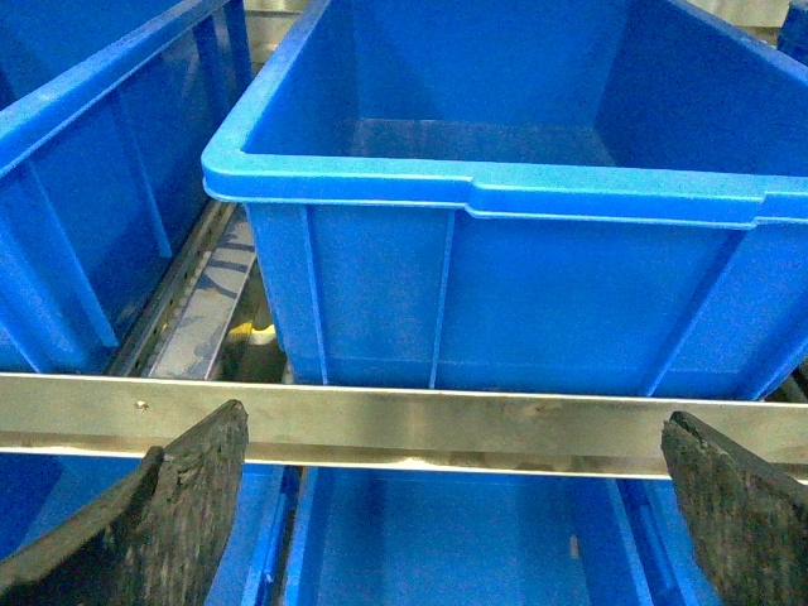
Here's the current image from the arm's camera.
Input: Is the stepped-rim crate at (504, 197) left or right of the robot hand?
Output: right
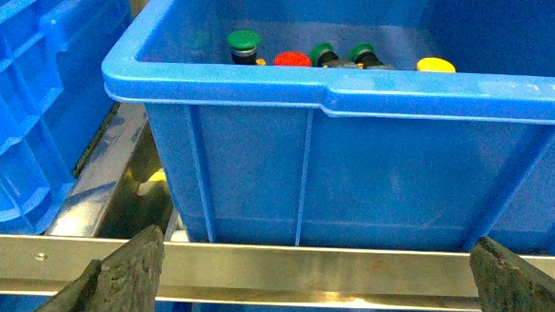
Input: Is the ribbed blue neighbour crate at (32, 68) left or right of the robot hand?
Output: left
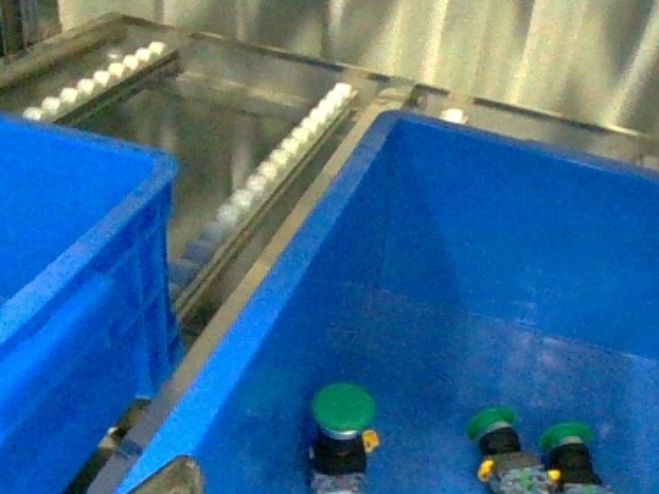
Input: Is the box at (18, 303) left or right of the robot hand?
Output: left
